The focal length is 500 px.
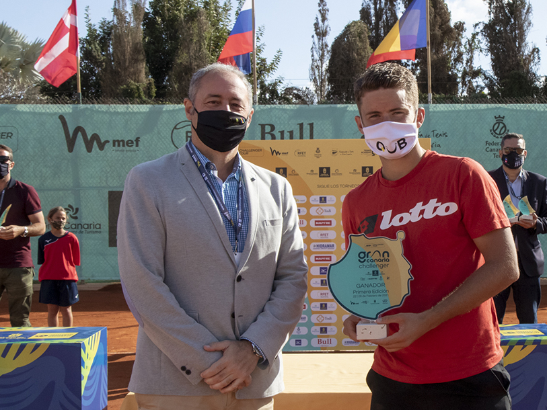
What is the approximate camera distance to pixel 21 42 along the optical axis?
28640mm

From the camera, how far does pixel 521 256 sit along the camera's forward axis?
406 cm

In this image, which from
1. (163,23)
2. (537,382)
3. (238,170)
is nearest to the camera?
(238,170)

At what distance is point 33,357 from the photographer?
3.40 meters

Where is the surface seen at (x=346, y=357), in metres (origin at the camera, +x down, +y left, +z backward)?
(1.17, -0.56, -3.84)

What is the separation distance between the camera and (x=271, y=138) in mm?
8203

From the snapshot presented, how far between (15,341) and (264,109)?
5.59 metres

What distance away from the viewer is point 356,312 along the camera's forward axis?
173 centimetres

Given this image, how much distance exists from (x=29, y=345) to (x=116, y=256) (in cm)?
483

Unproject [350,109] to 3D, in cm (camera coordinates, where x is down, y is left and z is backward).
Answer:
(-155, -125, -814)

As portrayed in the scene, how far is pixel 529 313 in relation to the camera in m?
4.11

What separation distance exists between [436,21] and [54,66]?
3135 cm

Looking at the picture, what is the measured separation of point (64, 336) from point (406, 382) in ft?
8.77

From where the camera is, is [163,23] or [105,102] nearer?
[105,102]

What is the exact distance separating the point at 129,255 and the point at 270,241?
21.3 inches

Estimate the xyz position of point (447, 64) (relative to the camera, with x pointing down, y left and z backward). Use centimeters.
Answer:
(-972, -1201, -3450)

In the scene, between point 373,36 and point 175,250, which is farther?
point 373,36

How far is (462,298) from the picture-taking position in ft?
5.26

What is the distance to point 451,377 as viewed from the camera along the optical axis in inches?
65.1

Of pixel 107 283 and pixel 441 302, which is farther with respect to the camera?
pixel 107 283

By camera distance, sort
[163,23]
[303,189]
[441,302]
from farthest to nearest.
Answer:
[163,23] > [303,189] > [441,302]

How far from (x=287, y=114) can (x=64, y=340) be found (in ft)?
18.4

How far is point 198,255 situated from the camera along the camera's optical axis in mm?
1865
